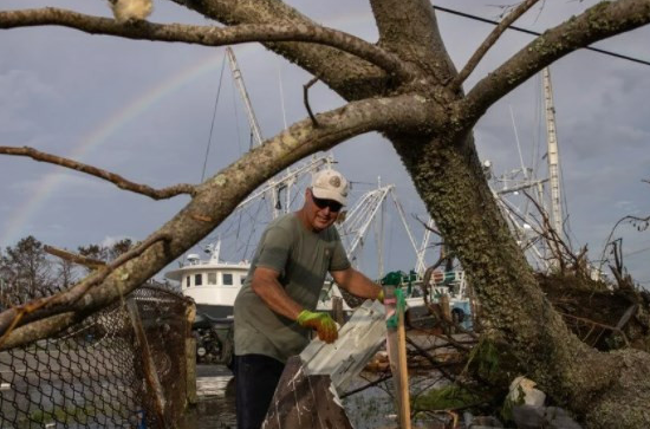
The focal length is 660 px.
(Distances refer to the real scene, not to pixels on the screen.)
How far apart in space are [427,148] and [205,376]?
12.6 m

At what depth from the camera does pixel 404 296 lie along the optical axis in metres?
3.83

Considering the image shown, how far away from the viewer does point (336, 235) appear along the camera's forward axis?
468 centimetres

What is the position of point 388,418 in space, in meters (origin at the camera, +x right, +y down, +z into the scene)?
(0.68, 2.21, 7.13)

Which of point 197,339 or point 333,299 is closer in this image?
point 197,339

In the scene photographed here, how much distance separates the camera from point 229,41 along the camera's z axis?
236 centimetres

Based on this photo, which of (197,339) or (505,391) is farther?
(197,339)

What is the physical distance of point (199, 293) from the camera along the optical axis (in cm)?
2969

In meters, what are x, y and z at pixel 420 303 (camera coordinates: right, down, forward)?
(5.09, 4.74, 35.44)

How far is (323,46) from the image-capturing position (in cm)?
354

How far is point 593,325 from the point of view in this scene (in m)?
5.02

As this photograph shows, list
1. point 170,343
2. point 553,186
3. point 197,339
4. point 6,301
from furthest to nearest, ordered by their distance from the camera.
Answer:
point 553,186, point 197,339, point 170,343, point 6,301

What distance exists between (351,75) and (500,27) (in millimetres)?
824

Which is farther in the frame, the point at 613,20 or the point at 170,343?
the point at 170,343

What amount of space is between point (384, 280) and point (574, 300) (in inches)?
102

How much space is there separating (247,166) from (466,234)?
1537mm

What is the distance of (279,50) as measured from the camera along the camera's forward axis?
3521mm

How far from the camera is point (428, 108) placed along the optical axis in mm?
3282

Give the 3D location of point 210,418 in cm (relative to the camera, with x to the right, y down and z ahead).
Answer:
(-137, 245, 787)

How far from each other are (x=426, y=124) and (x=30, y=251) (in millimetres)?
32746

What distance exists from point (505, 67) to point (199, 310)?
18.4 metres

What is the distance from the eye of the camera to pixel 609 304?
5646 mm

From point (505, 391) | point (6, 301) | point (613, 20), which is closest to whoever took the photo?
point (6, 301)
